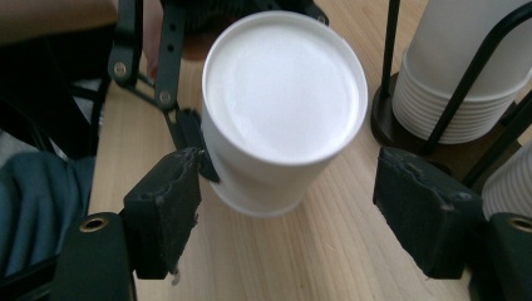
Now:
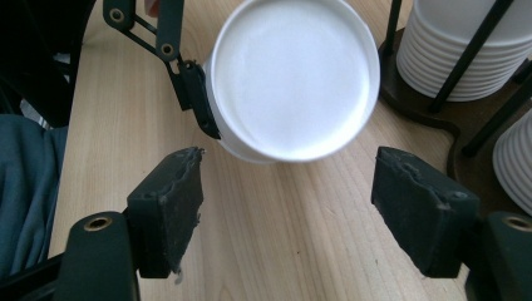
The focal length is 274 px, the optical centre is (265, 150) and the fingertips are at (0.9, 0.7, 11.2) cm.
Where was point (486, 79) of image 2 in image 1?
[472, 126]
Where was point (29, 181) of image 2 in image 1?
[58, 211]
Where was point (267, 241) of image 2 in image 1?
[273, 274]
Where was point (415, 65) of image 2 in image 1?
[408, 112]
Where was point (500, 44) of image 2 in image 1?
[479, 99]
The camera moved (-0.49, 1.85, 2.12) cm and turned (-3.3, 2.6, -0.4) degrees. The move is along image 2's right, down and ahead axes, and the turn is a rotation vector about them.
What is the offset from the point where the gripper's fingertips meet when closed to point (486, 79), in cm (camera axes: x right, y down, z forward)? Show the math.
In image 1: (472, 126)
Lens distortion: small
Without the rotation = (472, 126) rotated by (3.3, -2.6, 0.4) degrees = (455, 112)
Parallax in y = 112 − 79 = 33 px
Pixels from centre = 112 − 150 = -38 px
Depth = (focal length × move down − pixels from centre × move ahead) ÷ parallax = (274 × 1.85 − (-38) × 2.12) ÷ 33 = (506.9 − (-80.56)) ÷ 33 = 587.46 ÷ 33 = 17.8 cm
Right of the camera = (x − centre x) × depth ÷ focal length = (486 − 265) × 17.8 ÷ 274 = 14.4 cm
Down from the camera = (y − centre y) × depth ÷ focal length = (79 − 150) × 17.8 ÷ 274 = -4.6 cm
Offset = (right, down, depth) − fingertips = (14.4, -4.6, 17.8) − (0.9, 0.7, 11.2) = (13.5, -5.3, 6.6) cm
Between the fingers? no
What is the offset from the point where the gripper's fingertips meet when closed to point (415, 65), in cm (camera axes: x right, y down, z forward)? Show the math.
In image 1: (408, 112)
Lens distortion: small
Without the rotation = (408, 112) rotated by (3.3, -2.6, 0.4) degrees = (394, 98)
Parallax in y = 98 − 65 = 33 px
Pixels from centre = 98 − 150 = -52 px
Depth = (focal length × move down − pixels from centre × move ahead) ÷ parallax = (274 × 1.85 − (-52) × 2.12) ÷ 33 = (506.9 − (-110.24)) ÷ 33 = 617.14 ÷ 33 = 18.7 cm
Right of the camera ≈ 10.4 cm
Down from the camera ≈ -5.8 cm
Offset = (right, down, depth) − fingertips = (10.4, -5.8, 18.7) − (0.9, 0.7, 11.2) = (9.5, -6.5, 7.5) cm
Between the fingers? no
